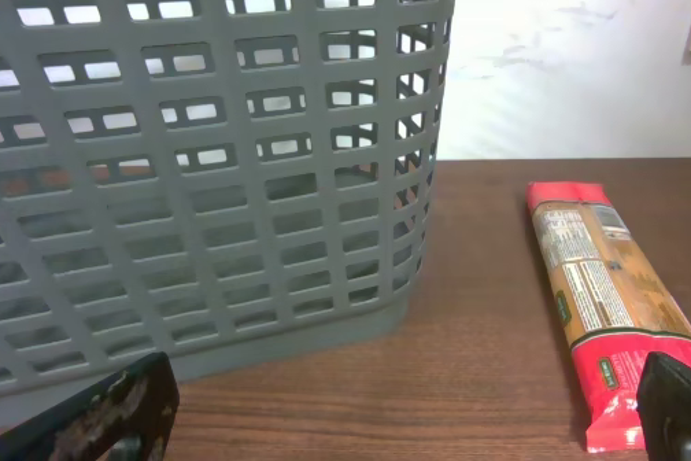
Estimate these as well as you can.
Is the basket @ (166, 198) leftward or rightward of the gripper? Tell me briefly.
Left, as far as I can tell.

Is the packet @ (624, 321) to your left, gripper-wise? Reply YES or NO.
NO.

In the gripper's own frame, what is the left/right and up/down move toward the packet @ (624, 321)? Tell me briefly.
Go 14.4 centimeters to the right and 12.1 centimeters down.

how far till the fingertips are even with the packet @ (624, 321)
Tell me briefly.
Close to 17.3 centimeters.

